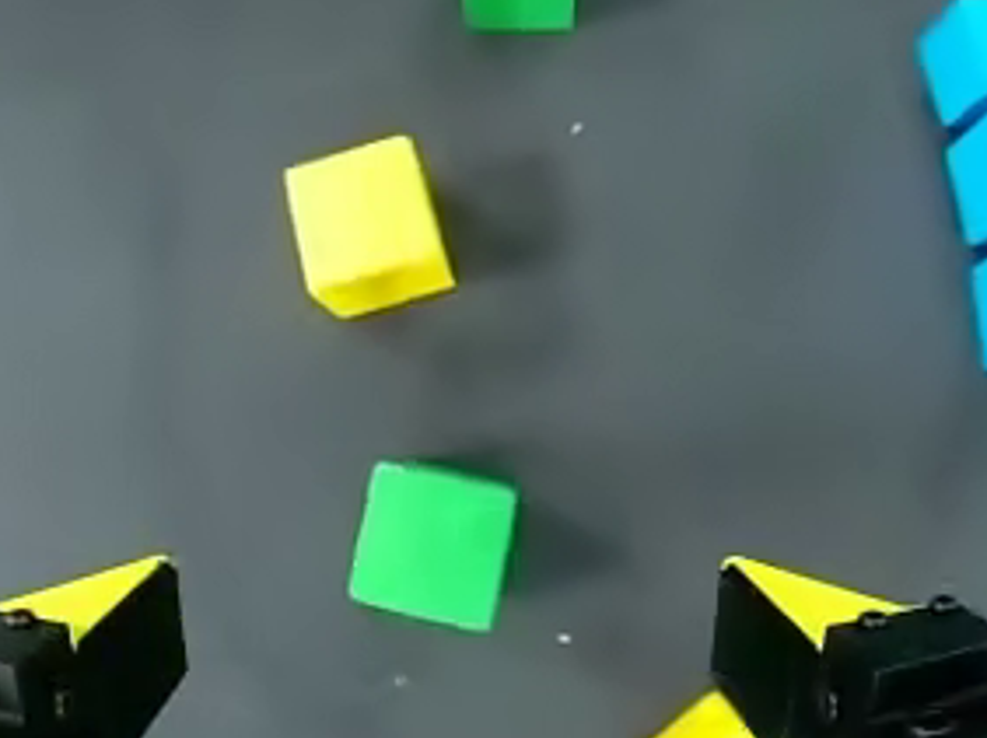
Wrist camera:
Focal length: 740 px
[INFO] object width the green cube seen at (439, 526): 3 centimetres
[INFO] Euclidean distance the yellow cube seen at (362, 211) to the green cube seen at (439, 526): 7 centimetres
